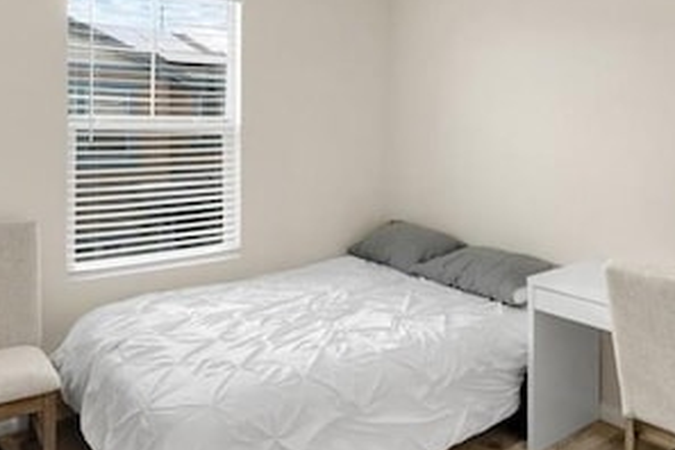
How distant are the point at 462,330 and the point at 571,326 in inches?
21.4

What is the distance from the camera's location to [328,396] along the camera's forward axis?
2315mm

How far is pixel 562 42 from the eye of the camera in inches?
121

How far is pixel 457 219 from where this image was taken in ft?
12.5

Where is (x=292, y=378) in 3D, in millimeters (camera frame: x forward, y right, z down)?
(2285, -149, 518)

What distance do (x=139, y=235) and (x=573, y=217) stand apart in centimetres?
225

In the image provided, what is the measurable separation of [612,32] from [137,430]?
2602 mm

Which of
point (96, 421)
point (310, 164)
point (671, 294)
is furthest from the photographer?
point (310, 164)

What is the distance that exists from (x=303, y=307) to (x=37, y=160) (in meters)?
1.42

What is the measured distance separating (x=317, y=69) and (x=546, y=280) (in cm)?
196

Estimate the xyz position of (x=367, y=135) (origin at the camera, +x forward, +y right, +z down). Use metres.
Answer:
(4.16, 0.21, -0.62)

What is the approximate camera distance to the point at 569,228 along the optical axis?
317 centimetres

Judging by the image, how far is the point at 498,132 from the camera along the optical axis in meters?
3.48

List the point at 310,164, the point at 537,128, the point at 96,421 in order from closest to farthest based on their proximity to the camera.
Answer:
the point at 96,421
the point at 537,128
the point at 310,164

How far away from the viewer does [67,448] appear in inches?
116

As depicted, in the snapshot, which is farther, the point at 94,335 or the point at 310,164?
the point at 310,164

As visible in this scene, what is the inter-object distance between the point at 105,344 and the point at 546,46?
8.22ft

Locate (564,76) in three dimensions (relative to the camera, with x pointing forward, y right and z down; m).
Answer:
(3.07, 1.17, -0.77)

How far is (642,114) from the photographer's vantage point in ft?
9.10

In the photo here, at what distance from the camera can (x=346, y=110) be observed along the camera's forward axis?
13.2 feet

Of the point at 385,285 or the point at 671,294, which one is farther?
the point at 385,285

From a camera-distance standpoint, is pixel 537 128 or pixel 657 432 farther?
pixel 537 128

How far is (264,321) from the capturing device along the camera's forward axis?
285 cm
